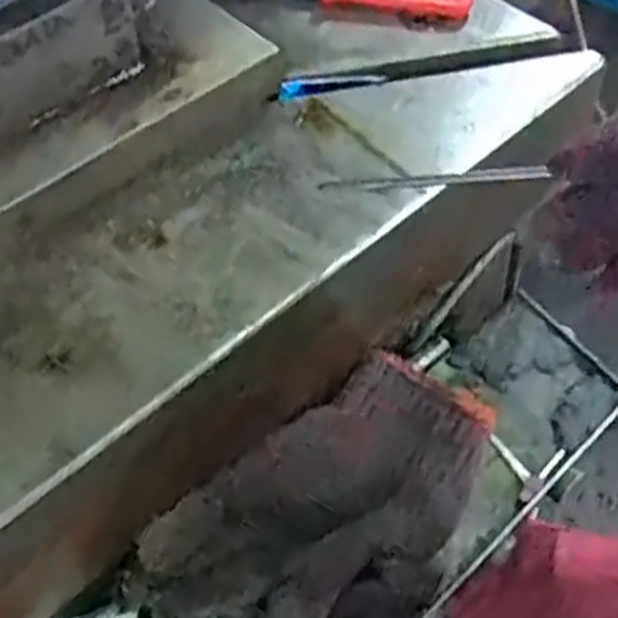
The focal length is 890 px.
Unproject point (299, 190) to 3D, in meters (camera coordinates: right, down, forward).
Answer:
(-0.005, -0.061, 0.455)

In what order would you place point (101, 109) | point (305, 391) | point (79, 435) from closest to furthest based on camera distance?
point (79, 435) < point (101, 109) < point (305, 391)

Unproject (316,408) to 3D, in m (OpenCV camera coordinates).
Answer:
(0.004, 0.055, 0.501)

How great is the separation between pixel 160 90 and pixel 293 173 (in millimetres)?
82

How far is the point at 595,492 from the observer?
4.006ft

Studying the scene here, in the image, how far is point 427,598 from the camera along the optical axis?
0.489m

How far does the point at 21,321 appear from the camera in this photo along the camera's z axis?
0.406 meters

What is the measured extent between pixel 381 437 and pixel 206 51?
0.234 m

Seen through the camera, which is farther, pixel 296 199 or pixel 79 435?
pixel 296 199

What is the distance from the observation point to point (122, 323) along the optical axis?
1.340ft

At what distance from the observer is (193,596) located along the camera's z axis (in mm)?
450

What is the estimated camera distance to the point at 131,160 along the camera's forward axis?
45.7 cm

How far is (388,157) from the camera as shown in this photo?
1.531 ft

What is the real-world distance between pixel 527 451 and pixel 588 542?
13.8 centimetres

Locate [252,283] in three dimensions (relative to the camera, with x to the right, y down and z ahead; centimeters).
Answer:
(-2.7, -1.2, 41.9)

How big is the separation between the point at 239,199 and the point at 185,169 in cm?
3.6

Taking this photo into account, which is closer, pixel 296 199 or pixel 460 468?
pixel 296 199

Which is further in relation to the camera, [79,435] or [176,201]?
[176,201]

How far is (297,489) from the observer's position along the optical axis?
0.481m

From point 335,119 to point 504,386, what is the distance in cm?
20.0

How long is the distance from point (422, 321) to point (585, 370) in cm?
10.7

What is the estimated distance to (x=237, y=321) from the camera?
0.407m

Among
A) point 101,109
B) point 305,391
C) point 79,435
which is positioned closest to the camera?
point 79,435
